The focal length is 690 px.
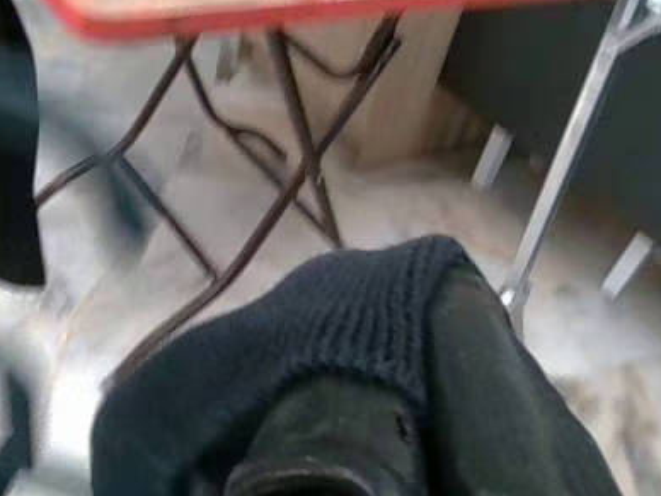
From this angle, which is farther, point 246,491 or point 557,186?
point 557,186

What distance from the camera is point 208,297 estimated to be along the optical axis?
1.03m

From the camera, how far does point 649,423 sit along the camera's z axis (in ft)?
4.18

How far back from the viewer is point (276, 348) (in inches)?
2.84

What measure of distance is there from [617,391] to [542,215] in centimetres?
63.8

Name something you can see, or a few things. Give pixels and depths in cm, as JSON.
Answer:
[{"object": "knit fabric", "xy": [414, 369], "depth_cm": 6.5}]

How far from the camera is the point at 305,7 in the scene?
529mm

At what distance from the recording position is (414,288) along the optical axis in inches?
3.02

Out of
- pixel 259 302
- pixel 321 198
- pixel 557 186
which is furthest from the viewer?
pixel 321 198

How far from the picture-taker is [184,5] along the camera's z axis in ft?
1.56

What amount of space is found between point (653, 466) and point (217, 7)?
1.10 meters

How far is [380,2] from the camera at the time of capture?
56.9 cm

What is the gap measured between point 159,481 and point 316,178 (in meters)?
0.91

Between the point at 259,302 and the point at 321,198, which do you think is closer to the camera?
the point at 259,302

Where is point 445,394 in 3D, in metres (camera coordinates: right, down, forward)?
(0.011, 0.014, 0.064)

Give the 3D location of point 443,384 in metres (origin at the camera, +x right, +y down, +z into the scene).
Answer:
(0.011, 0.013, 0.065)

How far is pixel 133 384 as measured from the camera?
99 millimetres
